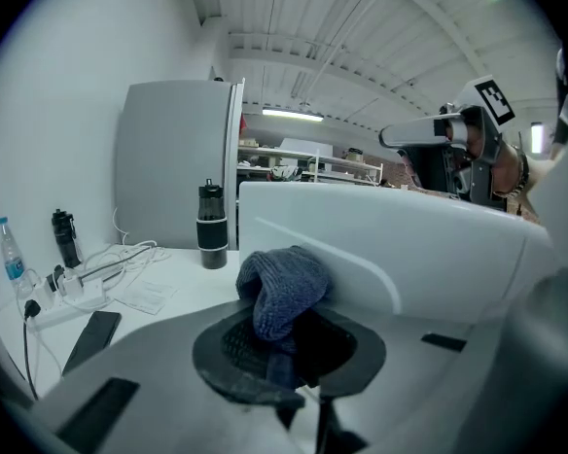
camera-to-spot at pixel (x=195, y=296) distance (m) = 0.30
the spot at pixel (x=372, y=111) depth (m) = 2.35
Distance (the spot at pixel (x=301, y=124), the spot at pixel (x=187, y=183)) (m) = 3.66
the spot at pixel (x=301, y=124) camera depth (m) = 3.20
